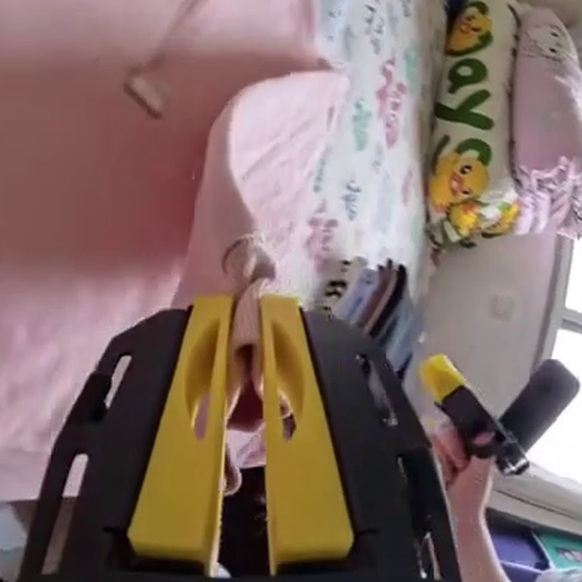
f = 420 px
(1) So how far away from us is the spot at (165, 54) in this picture? (in centimeters) Reply in plain English.
Solution: Measured from the camera, the spot at (165, 54) is 34.9 centimeters away.
(2) Who's farther from the camera here, the spot at (144, 115) or the spot at (84, 139)? Reply in plain English.
Solution: Of the spot at (144, 115) and the spot at (84, 139), the one sitting further away is the spot at (144, 115).
(3) Is the spot at (319, 56) nearer than 20 centimeters to the camera or not? Write 1 for yes and 0 for no.
Solution: 0
(4) What's the z-distance of the spot at (522, 232) from the camera? (in centimeters) Reply in plain English.
Solution: The distance from the camera to the spot at (522, 232) comes out to 157.8 centimeters.
(5) how far is it the spot at (500, 340) to the spot at (319, 56)
(in centimeters) Reply in plain English.
Solution: The segment joining the spot at (500, 340) and the spot at (319, 56) has a length of 161.9 centimeters.
(6) Give the depth of the spot at (500, 340) relative to the camera. (in centimeters) Reply in plain English.
Solution: Judging by eye, the spot at (500, 340) is 177.8 centimeters from the camera.
(7) Say the depth of the spot at (424, 213). (in centimeters) Reply in plain English.
Solution: The spot at (424, 213) appears at a camera distance of 158.3 centimeters.
(8) how far between the spot at (522, 232) and the spot at (84, 139)
(in centimeters) Reply in plain English.
Solution: The direct distance between the spot at (522, 232) and the spot at (84, 139) works out to 170.4 centimeters.
